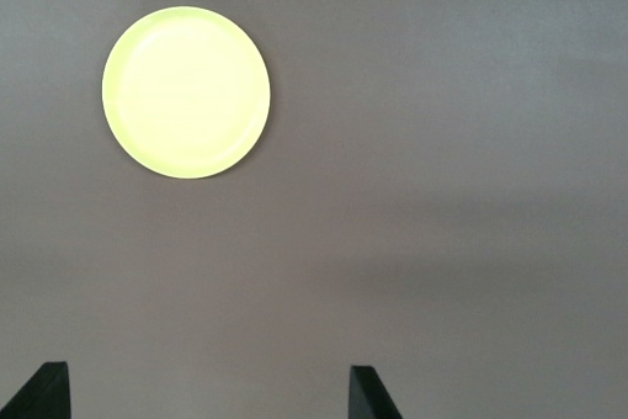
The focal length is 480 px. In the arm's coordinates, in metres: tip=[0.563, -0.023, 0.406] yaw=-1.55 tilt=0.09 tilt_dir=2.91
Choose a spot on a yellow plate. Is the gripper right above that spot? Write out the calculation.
Yellow plate: pixel (186, 85)
Going straight down, the gripper lands at: (240, 185)
Gap right in the picture ≈ -0.059 m
Gap up in the picture ≈ 0.116 m
Picture right, in the arm's axes = (cos(yaw), sin(yaw)) = (cos(-1.55), sin(-1.55)) = (0.021, -1.000)
Picture up, in the arm's axes = (-sin(yaw), cos(yaw)) = (1.000, 0.021)
Move = gap right × picture right + gap up × picture up = -0.059 × (0.021, -1.000) + 0.116 × (1.000, 0.021) = (0.115, 0.061) m
Goal = tip + move = (0.563, -0.023) + (0.115, 0.061) = (0.678, 0.038) m
Length of the move = √(0.115² + 0.061²) = 0.130 m
Lined up (within 0.02 m)? 0.130 ≥ 0.02, so no
